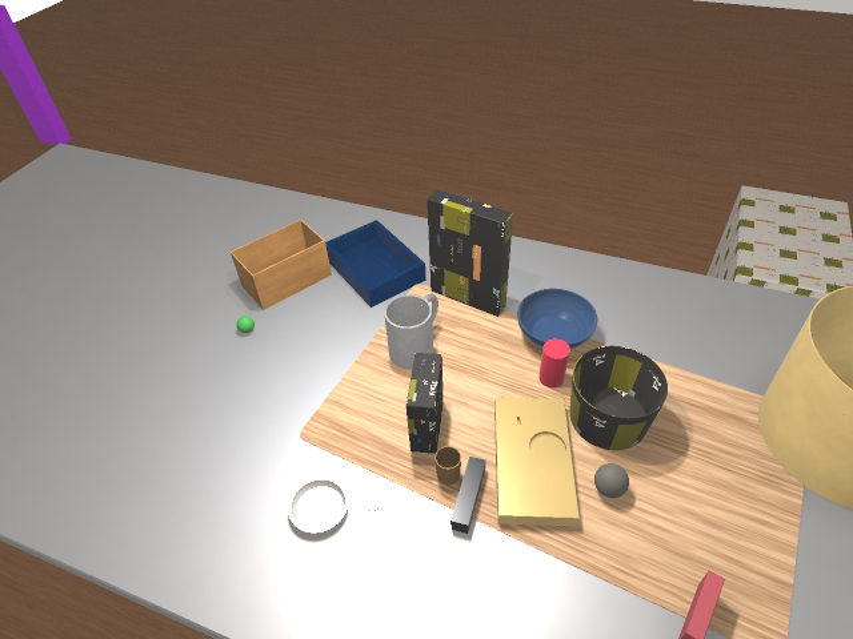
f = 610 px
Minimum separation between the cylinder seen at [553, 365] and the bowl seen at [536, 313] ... 7 millimeters
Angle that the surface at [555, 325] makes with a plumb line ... 90 degrees
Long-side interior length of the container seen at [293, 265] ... 126 millimeters
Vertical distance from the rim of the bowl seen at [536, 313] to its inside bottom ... 35 millimeters
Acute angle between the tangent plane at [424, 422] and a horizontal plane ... 90 degrees
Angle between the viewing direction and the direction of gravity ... 44 degrees
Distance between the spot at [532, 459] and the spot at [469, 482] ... 83 millimeters
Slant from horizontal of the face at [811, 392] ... 89 degrees
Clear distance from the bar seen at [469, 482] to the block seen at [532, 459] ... 13 millimeters
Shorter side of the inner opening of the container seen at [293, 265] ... 72 millimeters
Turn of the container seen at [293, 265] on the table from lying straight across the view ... 39 degrees
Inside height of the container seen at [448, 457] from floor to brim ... 36 millimeters
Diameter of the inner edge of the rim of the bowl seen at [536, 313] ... 109 millimeters
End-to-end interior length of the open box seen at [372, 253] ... 132 millimeters
